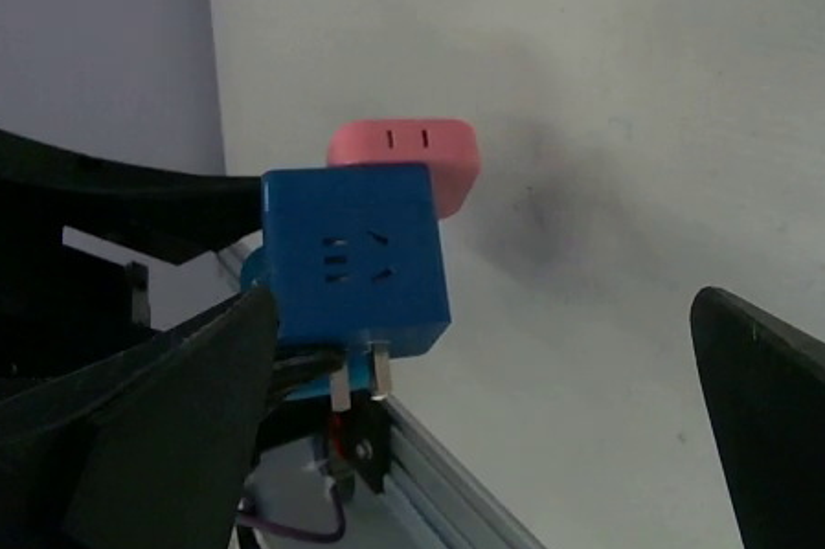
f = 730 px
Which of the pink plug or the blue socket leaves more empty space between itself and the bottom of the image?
the pink plug
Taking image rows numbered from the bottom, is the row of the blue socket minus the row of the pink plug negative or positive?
negative
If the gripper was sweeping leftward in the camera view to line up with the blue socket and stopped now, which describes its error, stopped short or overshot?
stopped short
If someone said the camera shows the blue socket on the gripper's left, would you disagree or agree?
agree
